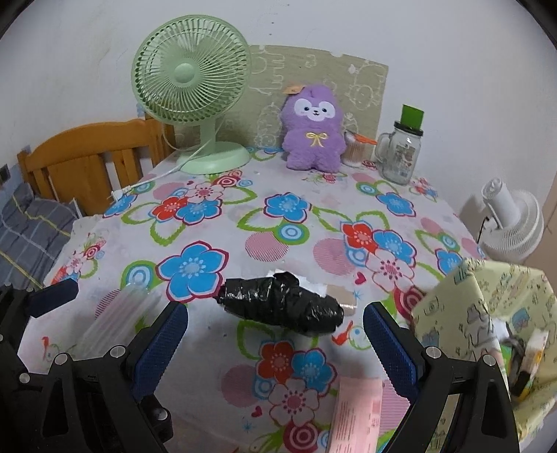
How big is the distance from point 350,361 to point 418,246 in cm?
22.0

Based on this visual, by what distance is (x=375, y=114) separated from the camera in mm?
520

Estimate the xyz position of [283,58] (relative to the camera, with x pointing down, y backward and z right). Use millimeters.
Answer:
(-417, -451, 15)

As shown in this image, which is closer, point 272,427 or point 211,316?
point 272,427

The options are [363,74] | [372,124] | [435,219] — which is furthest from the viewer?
[372,124]

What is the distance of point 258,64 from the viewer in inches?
18.22

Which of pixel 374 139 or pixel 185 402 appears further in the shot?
pixel 374 139

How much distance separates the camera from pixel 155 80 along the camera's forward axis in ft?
0.955

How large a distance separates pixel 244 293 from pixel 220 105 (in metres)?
0.337

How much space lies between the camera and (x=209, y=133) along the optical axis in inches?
18.02

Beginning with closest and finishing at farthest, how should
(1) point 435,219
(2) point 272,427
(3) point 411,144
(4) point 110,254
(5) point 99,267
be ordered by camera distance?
(2) point 272,427, (5) point 99,267, (4) point 110,254, (1) point 435,219, (3) point 411,144

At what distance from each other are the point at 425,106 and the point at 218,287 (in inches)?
26.68

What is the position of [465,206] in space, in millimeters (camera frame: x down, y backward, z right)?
(-90, -646, 712)

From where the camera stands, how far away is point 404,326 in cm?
19.8

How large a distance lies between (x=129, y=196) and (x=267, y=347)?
14.68 inches

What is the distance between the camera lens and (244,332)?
0.190m

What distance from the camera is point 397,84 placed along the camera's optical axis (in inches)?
18.02

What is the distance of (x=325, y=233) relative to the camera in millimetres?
313

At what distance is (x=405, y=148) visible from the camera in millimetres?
432

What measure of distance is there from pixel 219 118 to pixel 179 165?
197 mm

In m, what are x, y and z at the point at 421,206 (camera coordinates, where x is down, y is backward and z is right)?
(-0.045, -0.408, 0.299)

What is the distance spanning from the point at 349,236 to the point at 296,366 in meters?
0.197

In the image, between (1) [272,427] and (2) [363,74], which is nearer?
(1) [272,427]
